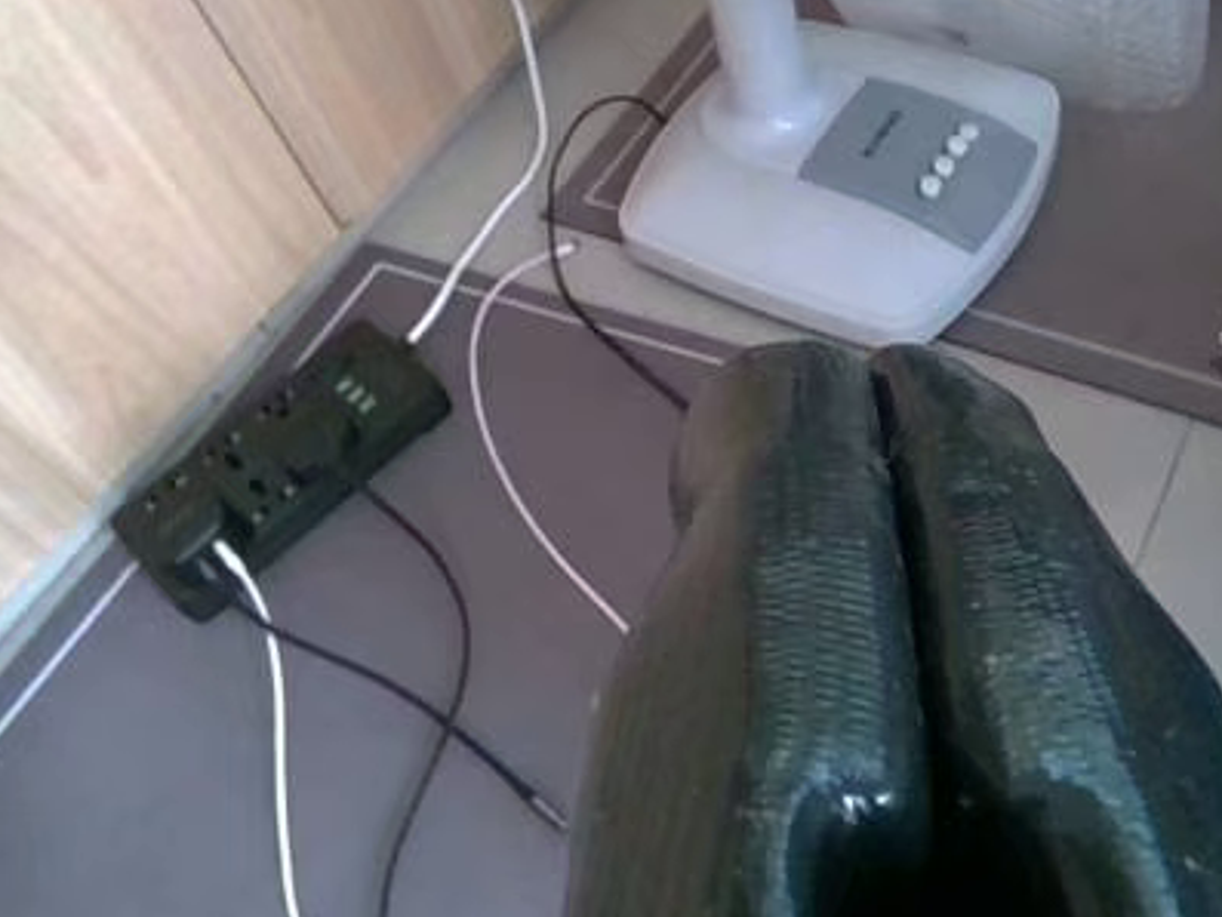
Query: What's the physical length of the black power strip at (269, 472)?
a. 872 mm
b. 413 mm
c. 1843 mm
d. 195 mm
Result: d.
Query: what is distance of the black power strip at (269, 472) to the camera
a. 376 mm
b. 742 mm
Result: b.
